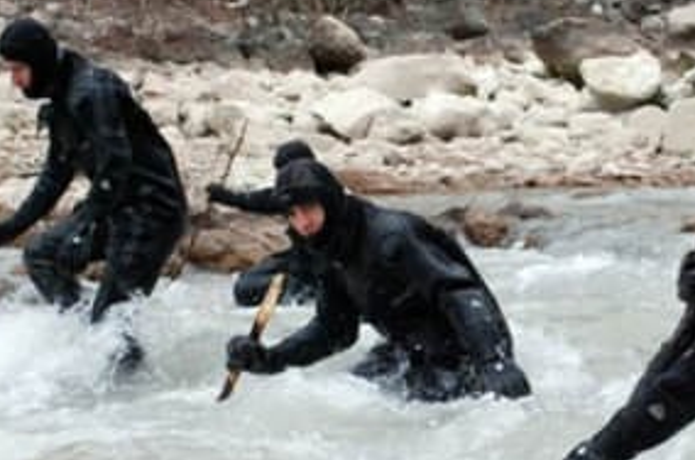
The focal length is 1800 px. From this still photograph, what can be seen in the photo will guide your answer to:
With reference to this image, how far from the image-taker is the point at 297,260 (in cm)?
770

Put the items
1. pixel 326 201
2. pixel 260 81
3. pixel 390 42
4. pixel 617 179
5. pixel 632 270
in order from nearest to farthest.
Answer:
pixel 326 201, pixel 632 270, pixel 617 179, pixel 260 81, pixel 390 42

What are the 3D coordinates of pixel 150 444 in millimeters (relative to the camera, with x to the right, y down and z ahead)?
(-545, 593, 5010)

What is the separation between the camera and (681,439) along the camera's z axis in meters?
5.76

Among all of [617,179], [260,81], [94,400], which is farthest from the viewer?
[260,81]

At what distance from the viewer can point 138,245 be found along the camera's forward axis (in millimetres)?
7295

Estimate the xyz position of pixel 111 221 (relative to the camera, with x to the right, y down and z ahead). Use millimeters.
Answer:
(-958, -35, 7336)

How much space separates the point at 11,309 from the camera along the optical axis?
28.4 feet

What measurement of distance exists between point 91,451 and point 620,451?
1304mm

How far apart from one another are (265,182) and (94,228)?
5.98 metres

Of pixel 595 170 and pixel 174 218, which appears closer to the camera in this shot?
pixel 174 218

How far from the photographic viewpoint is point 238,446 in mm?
5336

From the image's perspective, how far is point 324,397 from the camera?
657 centimetres

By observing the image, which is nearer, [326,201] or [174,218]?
[326,201]

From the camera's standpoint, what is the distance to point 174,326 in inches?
313

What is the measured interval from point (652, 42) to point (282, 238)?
1153cm

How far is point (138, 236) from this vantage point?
24.0ft

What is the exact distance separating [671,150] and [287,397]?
9134 mm

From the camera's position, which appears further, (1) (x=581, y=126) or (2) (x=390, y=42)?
(2) (x=390, y=42)

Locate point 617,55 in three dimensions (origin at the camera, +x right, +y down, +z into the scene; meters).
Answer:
(2.74, -1.77, 18.13)

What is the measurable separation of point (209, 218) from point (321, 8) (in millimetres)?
11751

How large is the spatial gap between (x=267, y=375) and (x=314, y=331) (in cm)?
42

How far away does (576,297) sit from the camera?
9487 millimetres
